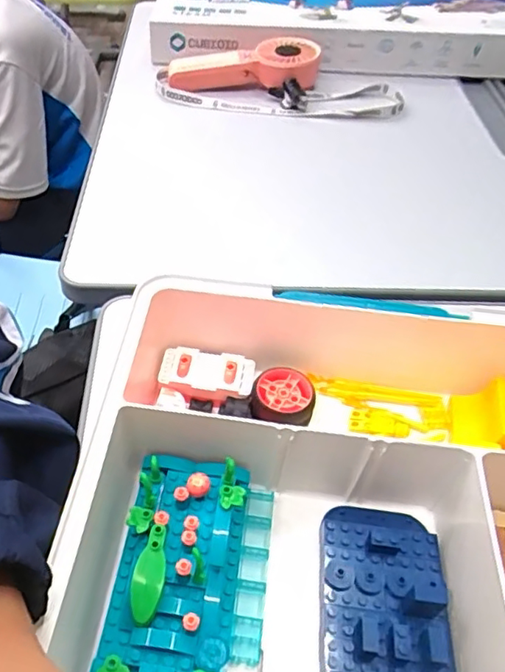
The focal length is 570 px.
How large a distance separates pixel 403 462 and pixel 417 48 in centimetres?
60.6

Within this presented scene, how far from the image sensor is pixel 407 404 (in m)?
0.401

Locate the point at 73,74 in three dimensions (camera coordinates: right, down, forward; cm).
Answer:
(-38.1, -55.3, 121.5)

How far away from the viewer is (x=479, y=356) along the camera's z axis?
381 millimetres

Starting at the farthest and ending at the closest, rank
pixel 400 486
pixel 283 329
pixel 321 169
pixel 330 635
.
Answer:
1. pixel 321 169
2. pixel 283 329
3. pixel 400 486
4. pixel 330 635

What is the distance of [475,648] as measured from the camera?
0.272 m

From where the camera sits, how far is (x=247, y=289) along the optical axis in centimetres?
37.3

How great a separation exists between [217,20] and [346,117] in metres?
0.245

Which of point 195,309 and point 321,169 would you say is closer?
point 195,309

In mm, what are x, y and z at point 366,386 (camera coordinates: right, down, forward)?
(79, 36, 404)

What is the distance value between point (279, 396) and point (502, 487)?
0.450ft

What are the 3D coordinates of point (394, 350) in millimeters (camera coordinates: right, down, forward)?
(94, 11, 387)

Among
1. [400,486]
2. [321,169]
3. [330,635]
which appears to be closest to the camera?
[330,635]

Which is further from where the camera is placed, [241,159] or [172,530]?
[241,159]

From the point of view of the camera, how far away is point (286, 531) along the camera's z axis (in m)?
0.334

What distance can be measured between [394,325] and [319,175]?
1.393 ft

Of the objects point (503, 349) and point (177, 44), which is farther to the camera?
point (177, 44)

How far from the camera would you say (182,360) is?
38.0cm

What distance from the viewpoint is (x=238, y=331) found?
38.9 cm

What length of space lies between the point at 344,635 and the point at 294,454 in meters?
0.095

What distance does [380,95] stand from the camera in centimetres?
74.2

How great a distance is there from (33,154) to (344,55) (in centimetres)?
67.3

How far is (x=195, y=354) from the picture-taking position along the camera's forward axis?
1.285 feet
